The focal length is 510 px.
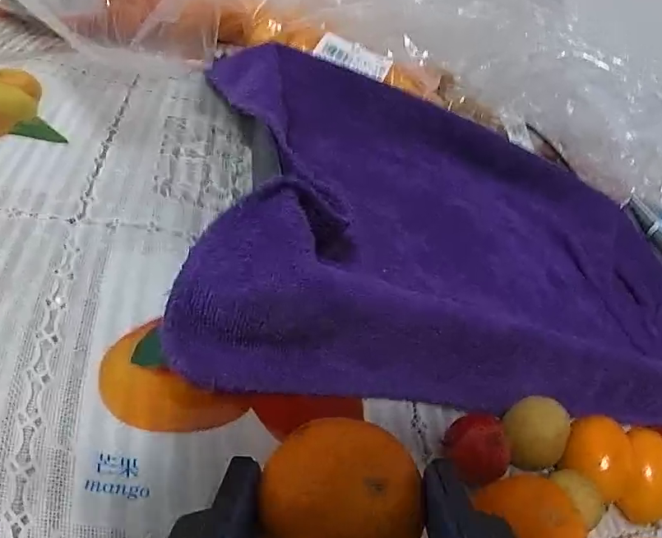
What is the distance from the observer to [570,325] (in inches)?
10.04

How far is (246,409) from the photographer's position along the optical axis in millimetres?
139

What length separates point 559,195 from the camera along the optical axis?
0.373 m

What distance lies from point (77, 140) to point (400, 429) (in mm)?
178

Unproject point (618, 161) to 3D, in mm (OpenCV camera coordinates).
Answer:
(313, -129, 487)

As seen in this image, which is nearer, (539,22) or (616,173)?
(539,22)

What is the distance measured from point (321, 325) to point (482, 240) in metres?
0.167

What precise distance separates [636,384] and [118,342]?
0.708 ft

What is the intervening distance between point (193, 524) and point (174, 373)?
2.39 inches

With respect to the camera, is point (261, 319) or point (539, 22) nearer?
point (261, 319)

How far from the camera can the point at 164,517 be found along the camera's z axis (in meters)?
0.106

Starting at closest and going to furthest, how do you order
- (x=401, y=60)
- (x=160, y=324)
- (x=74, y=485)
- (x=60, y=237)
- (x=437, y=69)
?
(x=74, y=485) < (x=160, y=324) < (x=60, y=237) < (x=401, y=60) < (x=437, y=69)

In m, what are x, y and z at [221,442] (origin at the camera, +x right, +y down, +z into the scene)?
(-0.030, 0.046, 0.128)

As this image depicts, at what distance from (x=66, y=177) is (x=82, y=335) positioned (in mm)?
78

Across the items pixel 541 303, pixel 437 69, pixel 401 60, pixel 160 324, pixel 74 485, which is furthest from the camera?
pixel 437 69

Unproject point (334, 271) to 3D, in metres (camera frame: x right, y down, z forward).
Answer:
(0.001, 0.001, 0.138)

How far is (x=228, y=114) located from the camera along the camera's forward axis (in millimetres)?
269

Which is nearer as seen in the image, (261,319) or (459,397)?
(261,319)

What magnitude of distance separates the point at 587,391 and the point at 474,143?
20.8 centimetres

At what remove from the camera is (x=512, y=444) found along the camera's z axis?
0.159 m

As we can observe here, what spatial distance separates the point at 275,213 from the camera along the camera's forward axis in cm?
14.9

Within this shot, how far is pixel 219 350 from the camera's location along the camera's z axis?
5.28 inches

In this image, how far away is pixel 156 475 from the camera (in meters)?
0.113
